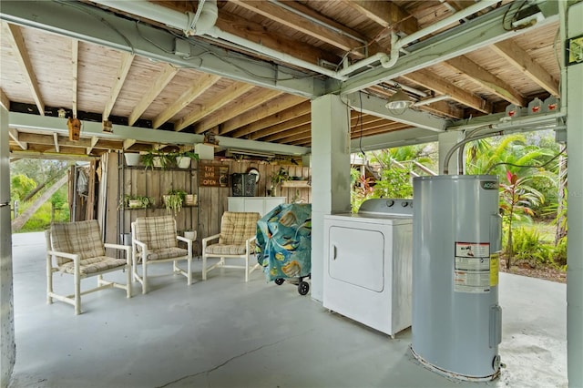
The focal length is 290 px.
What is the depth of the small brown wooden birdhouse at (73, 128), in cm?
439.8
